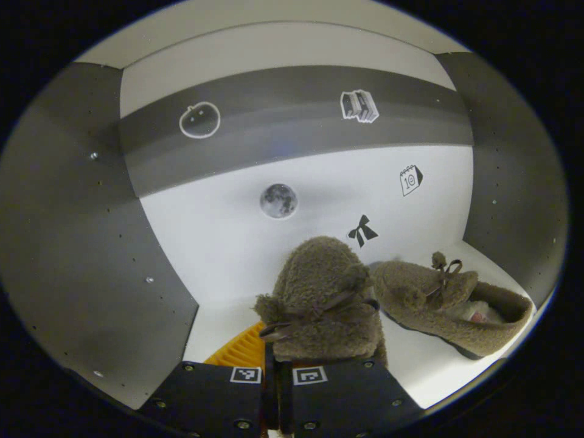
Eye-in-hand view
[request] What is the depth value of pixel x=295, y=191?
a. 48cm b. 14cm c. 32cm d. 21cm
[reply] d. 21cm
[request] Give the depth of the white back panel at x=249, y=238 relative to the camera.
a. 15cm b. 23cm c. 53cm d. 35cm
[reply] b. 23cm
[request] Depth reading at pixel x=172, y=299?
a. 20cm b. 13cm c. 9cm d. 30cm
[reply] a. 20cm
[request] How much distance separates the camera from pixel x=225, y=124?
a. 17cm b. 31cm
[reply] a. 17cm
[request] Would you say pixel x=142, y=335 lies more than 7cm from where the camera is?
a. Yes b. No
[reply] a. Yes
